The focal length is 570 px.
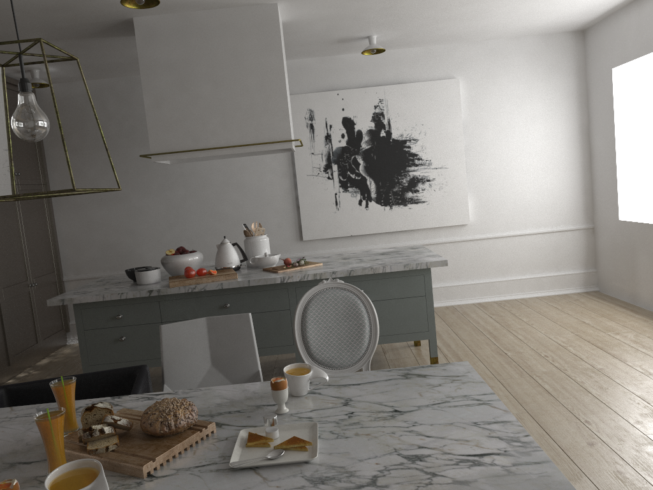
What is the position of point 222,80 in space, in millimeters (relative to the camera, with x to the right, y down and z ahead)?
(-654, -1030, 3548)

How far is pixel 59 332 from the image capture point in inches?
202

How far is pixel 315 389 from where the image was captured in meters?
1.80

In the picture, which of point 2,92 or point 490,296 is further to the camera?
point 490,296

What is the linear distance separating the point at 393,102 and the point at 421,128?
0.35 m

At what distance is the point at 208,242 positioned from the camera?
5.24 metres

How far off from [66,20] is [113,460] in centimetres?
299

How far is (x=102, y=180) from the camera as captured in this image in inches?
204

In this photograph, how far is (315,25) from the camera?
4.07 m

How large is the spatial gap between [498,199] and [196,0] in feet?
10.5

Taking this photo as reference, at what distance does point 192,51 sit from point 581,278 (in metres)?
3.98

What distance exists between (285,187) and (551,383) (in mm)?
2915

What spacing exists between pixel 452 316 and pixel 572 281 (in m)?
1.31

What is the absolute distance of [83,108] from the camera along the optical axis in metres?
5.11

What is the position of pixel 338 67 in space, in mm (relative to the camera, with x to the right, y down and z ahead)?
(106, -1600, 5094)

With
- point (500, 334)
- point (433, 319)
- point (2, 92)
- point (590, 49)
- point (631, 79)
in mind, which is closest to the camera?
point (2, 92)

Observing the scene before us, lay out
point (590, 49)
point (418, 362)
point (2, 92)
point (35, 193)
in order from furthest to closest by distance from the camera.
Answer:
point (590, 49) > point (418, 362) > point (2, 92) > point (35, 193)

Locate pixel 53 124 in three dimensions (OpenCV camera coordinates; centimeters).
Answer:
(-247, -109, 512)

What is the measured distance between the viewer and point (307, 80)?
5102mm

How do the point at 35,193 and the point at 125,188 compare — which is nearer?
the point at 35,193

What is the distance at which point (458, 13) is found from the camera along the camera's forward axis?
4.12m

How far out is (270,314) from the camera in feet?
11.2

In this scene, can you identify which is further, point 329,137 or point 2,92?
point 329,137
